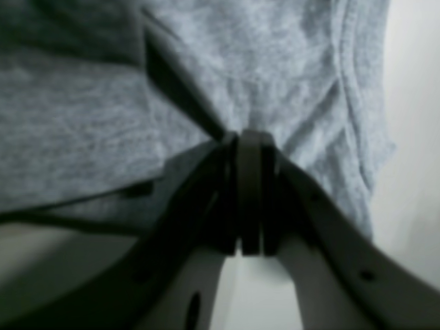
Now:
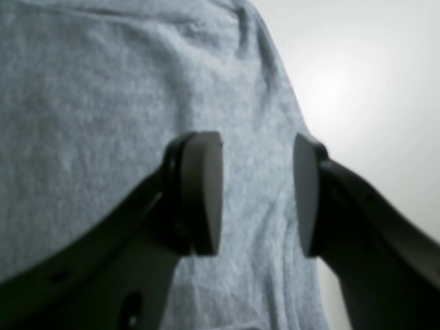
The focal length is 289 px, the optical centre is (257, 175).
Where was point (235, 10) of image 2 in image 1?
out of view
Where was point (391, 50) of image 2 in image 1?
out of view
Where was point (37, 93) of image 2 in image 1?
out of view
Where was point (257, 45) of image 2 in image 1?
out of view
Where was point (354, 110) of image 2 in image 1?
out of view
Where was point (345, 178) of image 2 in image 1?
on the gripper
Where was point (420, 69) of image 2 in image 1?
out of view
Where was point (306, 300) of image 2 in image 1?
[337, 174]
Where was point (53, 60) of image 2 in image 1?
out of view
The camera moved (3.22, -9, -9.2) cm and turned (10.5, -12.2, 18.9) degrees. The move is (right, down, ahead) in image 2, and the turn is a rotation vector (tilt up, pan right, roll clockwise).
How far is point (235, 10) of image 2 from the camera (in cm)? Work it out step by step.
Match in image 1: out of view, so can't triangulate
Depth ≈ 24.8 cm
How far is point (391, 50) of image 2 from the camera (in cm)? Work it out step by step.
Match in image 1: out of view, so can't triangulate
Depth ≈ 29.8 cm
